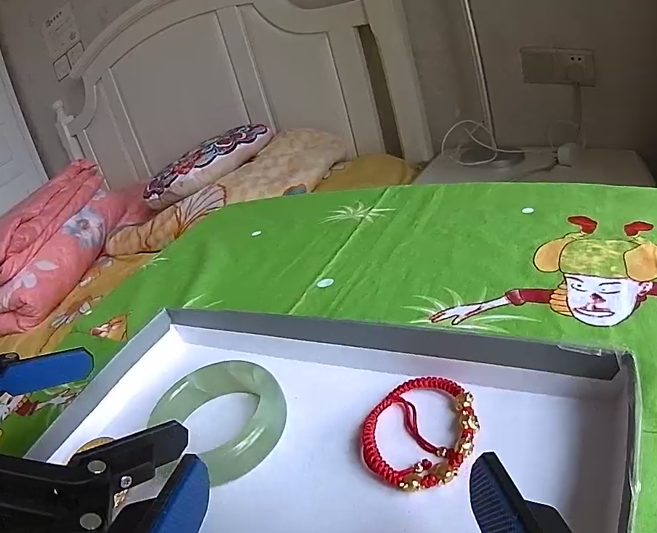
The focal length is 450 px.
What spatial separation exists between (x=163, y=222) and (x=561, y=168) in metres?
0.875

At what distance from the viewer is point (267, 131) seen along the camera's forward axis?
44.03 inches

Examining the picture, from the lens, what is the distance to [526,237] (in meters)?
0.311

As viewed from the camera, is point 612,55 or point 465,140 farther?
point 465,140

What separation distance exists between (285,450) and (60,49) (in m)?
1.939

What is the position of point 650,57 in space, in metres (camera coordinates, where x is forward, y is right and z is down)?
(0.714, 0.677, -0.499)

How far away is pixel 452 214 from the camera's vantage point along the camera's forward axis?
374 mm

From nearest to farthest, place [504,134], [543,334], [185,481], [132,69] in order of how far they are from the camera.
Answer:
[185,481]
[543,334]
[504,134]
[132,69]

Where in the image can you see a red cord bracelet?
(421, 435)

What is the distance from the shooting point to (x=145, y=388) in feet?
0.861

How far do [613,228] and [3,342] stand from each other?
1188 millimetres

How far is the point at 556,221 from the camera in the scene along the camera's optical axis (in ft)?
1.055

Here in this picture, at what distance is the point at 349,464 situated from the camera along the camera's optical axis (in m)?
0.180

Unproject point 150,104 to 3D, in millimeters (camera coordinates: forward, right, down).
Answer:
(1361, -589, -565)

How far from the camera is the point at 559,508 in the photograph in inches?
5.11

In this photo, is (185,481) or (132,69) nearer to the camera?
(185,481)

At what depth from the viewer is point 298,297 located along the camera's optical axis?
0.325m

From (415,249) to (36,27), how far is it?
203.1cm
